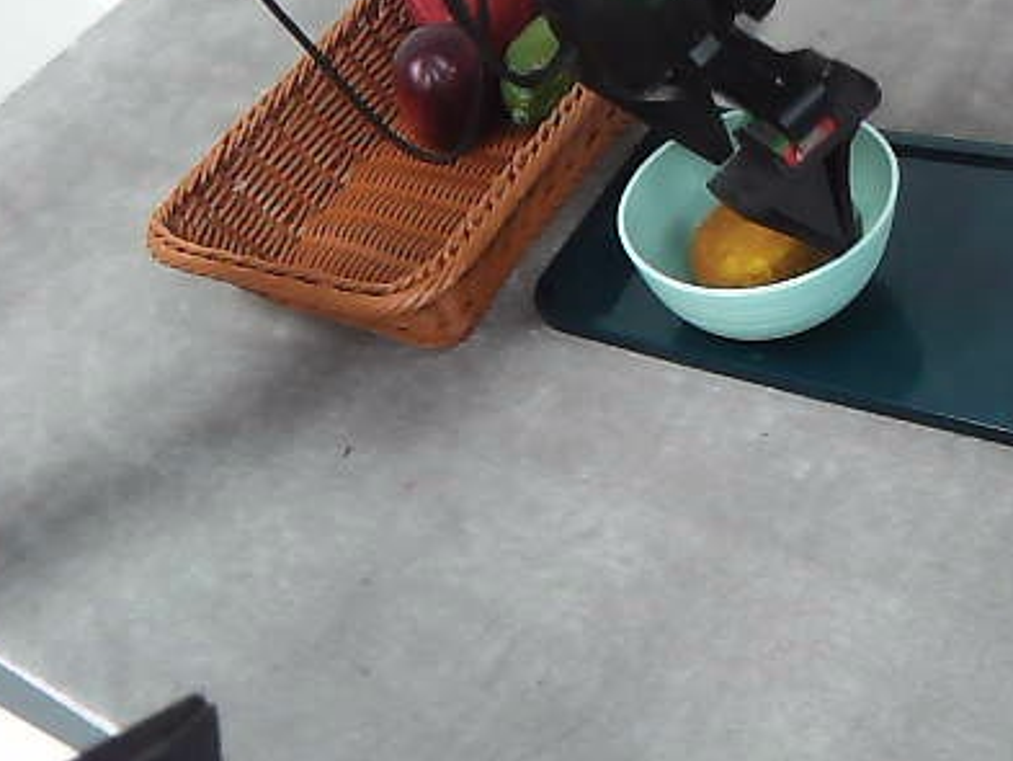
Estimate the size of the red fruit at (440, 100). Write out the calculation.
True span ≈ 6.3 cm
Edge pixels: (440, 24), (440, 148)
Apparent span = 148 - 24 = 124 px
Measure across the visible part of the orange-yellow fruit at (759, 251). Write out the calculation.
True span ≈ 2.7 cm
Edge pixels: (743, 287), (770, 228)
Apparent span = √((770 - 743)² + (287 - 228)²) = 65 px
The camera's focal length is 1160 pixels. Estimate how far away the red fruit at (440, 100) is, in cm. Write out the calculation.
Distance from the camera = focal length × true span / apparent span = 1160 × 6.3 / 124 = 58.9 cm
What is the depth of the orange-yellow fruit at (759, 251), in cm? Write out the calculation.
Distance from the camera = focal length × true span / apparent span = 1160 × 2.7 / 65 = 48.2 cm
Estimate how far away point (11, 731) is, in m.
0.491
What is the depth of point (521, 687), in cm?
44.1
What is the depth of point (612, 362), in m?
0.534
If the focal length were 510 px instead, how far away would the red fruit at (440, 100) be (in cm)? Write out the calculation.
Distance from the camera = focal length × true span / apparent span = 510 × 6.3 / 124 = 25.9 cm
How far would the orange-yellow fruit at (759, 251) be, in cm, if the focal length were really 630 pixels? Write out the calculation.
Distance from the camera = focal length × true span / apparent span = 630 × 2.7 / 65 = 26.2 cm
